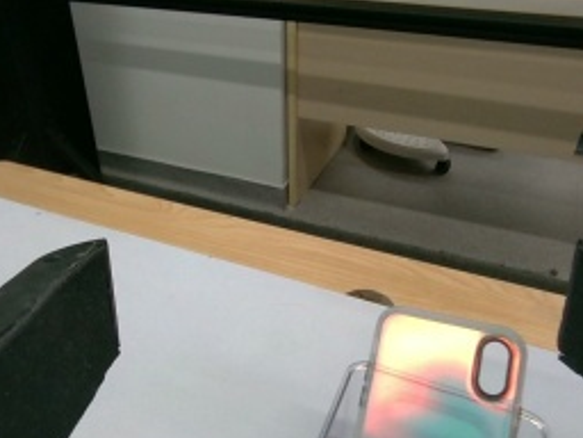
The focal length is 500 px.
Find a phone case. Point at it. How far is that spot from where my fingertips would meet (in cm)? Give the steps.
Where the fingertips would meet: at (331, 256), depth ≈ 11.2 cm
Phone case: at (442, 386), depth ≈ 24.7 cm
Ahead = object depth − fingertip depth = 24.7 − 11.2 = 13.5 cm
Right of the fingertips ≈ 6.7 cm
Down from the fingertips ≈ 7.3 cm
Distance = √(ahead² + right² + down²) = √(13.5² + 6.7² + 7.3²) = 16.7 cm
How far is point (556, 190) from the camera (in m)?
1.827
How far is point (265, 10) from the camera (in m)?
1.063
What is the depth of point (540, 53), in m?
1.186
